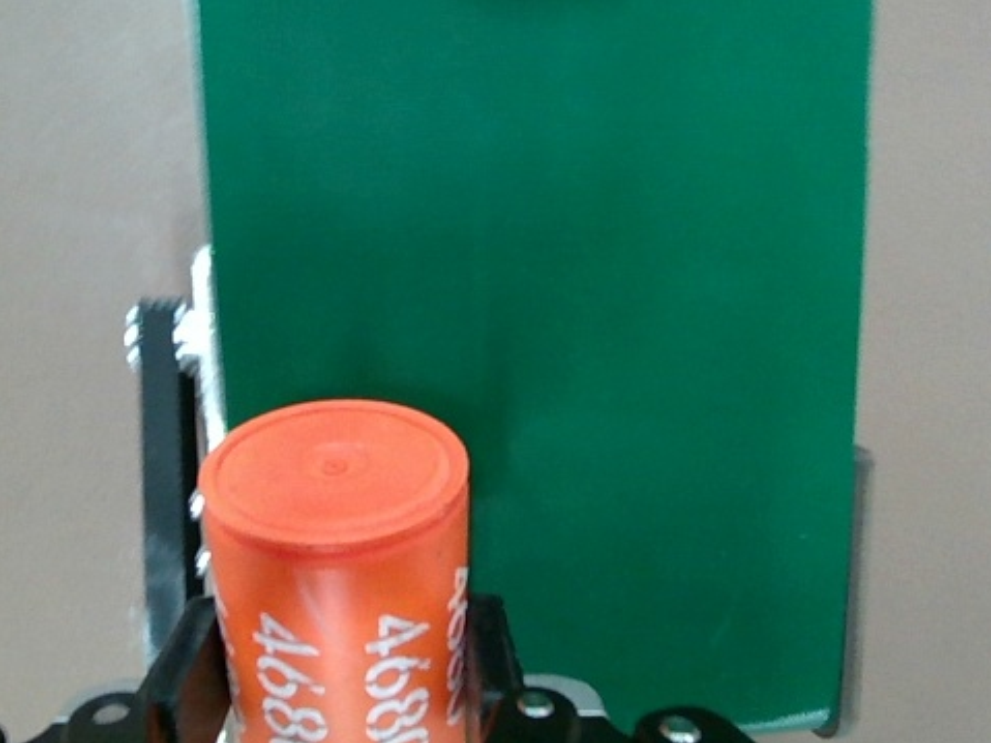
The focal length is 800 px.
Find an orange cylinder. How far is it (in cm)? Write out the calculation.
Pixel: (338, 497)
Edge pixels: (218, 611), (464, 611)
Span in the image = 464 - 218 = 246 px
Actual span ≈ 4.1 cm
Distance from the camera = focal length * actual span / span in the image = 800 * 4.1 / 246 = 13.3 cm
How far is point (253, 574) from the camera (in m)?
0.12
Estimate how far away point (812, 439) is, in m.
0.19
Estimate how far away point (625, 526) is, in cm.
19.0
